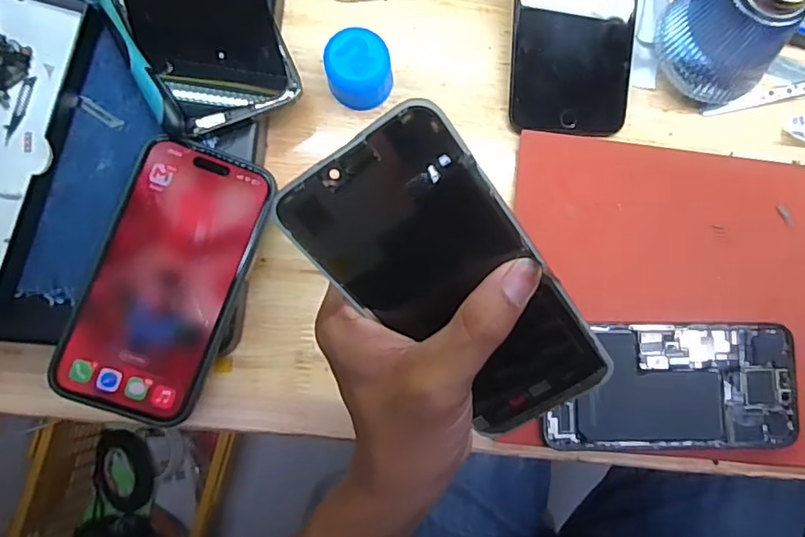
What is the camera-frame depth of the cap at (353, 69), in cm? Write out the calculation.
Edge pixels: (357, 27), (357, 111)
Real span across the view ≈ 5.1 cm
Span in pixels = 111 - 27 = 84 px
Focal length ≈ 560 px
Depth = focal length * real span / span in pixels = 560 * 5.1 / 84 = 34.0 cm
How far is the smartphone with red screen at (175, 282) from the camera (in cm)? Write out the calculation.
Edge pixels: (223, 156), (109, 413)
Real span across the view ≈ 15.1 cm
Span in pixels = sqrt((223 - 109)^2 + (413 - 156)^2) = 281 px
Depth = focal length * real span / span in pixels = 560 * 15.1 / 281 = 30.1 cm
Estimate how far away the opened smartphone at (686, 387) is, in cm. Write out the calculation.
Edge pixels: (541, 422), (799, 422)
Real span across the view ≈ 15.8 cm
Span in pixels = 799 - 541 = 258 px
Depth = focal length * real span / span in pixels = 560 * 15.8 / 258 = 34.3 cm
